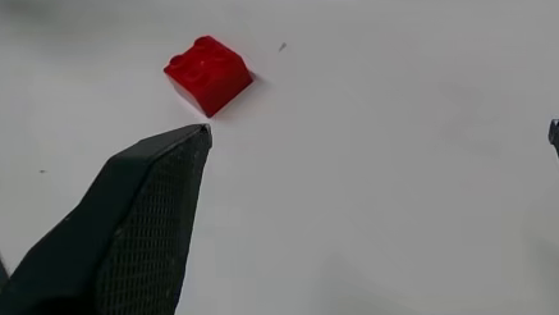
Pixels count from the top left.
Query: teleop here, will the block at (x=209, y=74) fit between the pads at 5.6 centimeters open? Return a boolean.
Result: True
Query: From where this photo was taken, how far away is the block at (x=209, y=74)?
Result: About 24.2 centimeters.
